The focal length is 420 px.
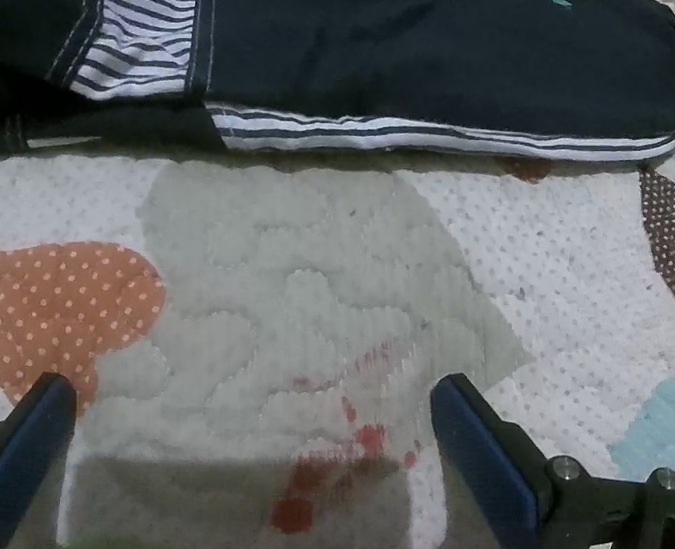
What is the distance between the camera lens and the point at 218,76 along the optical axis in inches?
4.67

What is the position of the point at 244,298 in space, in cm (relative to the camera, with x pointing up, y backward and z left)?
(-0.7, -11.0, 2.4)

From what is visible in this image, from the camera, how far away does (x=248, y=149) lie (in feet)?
0.400

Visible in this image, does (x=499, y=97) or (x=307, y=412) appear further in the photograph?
(x=499, y=97)

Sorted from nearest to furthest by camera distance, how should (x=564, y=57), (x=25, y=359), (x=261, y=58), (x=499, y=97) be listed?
(x=25, y=359), (x=261, y=58), (x=499, y=97), (x=564, y=57)

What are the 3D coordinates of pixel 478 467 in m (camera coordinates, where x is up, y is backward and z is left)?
(-0.043, -0.085, -0.033)

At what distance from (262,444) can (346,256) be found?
0.056 m

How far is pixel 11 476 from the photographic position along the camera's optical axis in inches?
2.30

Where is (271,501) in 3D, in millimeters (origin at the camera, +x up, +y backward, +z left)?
(-56, -92, 14)

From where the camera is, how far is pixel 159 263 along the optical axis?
0.109m

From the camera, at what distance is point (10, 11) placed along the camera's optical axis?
7.7cm

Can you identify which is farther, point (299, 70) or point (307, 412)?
point (299, 70)

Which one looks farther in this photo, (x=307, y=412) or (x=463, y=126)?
(x=463, y=126)

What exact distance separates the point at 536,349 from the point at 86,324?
131 mm

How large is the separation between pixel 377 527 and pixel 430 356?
0.157 ft

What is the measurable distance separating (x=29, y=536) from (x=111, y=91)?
132 mm

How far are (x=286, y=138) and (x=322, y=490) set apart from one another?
0.098 metres

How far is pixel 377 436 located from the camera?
0.103 m

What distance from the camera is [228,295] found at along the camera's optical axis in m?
0.110

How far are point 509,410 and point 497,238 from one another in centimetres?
5.4

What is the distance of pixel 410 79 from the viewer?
13.8 cm

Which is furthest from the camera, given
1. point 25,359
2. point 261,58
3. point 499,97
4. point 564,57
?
point 564,57

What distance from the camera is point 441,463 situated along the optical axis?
0.104 m
